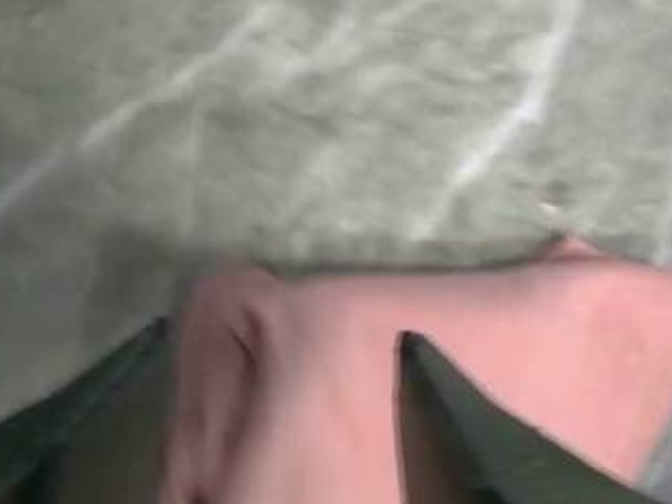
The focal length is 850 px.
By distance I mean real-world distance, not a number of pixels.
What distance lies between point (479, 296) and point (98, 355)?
4.23 inches

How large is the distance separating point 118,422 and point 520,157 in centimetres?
19.0

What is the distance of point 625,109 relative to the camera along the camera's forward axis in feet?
0.996

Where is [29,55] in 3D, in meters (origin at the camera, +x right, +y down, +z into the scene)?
(-0.057, -0.036, 0.155)

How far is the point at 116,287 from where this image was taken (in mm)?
184

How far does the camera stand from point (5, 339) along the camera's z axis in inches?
6.69

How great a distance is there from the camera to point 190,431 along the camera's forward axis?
0.184 m

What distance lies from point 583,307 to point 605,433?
61 mm

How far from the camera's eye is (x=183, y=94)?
180 mm

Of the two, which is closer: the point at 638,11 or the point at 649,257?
the point at 638,11

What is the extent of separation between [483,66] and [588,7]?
52 mm

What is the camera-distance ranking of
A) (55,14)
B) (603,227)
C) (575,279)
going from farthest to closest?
(603,227) → (575,279) → (55,14)

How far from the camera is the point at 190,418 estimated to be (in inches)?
7.25

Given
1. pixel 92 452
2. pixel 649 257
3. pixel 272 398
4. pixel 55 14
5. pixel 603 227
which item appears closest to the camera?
pixel 92 452

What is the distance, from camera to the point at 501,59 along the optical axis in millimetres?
248

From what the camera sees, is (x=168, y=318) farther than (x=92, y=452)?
Yes

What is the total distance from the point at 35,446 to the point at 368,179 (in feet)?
0.484

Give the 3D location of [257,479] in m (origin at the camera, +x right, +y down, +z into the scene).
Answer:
(-0.017, 0.050, 0.188)

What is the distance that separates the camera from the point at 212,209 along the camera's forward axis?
19.5 centimetres

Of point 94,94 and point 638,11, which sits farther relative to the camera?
point 638,11

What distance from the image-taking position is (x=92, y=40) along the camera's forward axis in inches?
6.40

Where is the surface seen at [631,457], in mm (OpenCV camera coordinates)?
(116, 81, 336)
